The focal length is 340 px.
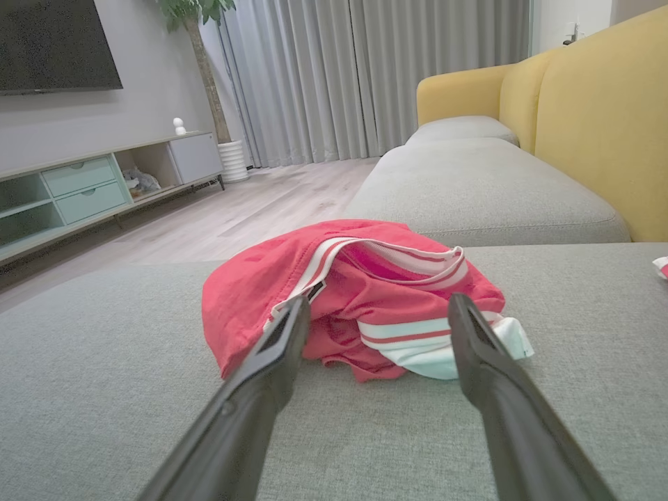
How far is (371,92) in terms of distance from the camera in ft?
11.27

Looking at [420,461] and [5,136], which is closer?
[420,461]

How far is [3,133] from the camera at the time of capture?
2.00 metres

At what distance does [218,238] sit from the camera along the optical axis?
190.6 cm

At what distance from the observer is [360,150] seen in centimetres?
367.4

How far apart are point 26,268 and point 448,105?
2834 mm

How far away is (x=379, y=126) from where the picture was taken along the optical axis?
11.594ft

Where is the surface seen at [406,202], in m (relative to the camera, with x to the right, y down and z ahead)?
(0.148, -0.097, 0.701)

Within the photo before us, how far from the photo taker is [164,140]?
8.371ft

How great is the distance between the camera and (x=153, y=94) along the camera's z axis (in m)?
2.92

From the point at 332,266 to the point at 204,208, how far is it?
2.59 m

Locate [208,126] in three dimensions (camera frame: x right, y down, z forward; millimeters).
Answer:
(-1170, -1164, 3483)

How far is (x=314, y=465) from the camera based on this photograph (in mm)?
187

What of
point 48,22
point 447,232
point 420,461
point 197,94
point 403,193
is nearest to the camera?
point 420,461

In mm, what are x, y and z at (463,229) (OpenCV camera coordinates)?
(232, -39, 601)

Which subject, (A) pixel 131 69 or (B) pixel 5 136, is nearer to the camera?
(B) pixel 5 136

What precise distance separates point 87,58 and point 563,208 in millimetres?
2846

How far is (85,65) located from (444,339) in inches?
115.22

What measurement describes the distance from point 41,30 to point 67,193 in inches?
37.77

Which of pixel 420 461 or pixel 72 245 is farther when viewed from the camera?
pixel 72 245

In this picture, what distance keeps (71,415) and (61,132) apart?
2.62 m

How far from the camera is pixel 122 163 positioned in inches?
102.91

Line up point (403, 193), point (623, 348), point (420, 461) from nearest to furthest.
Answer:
point (420, 461) → point (623, 348) → point (403, 193)
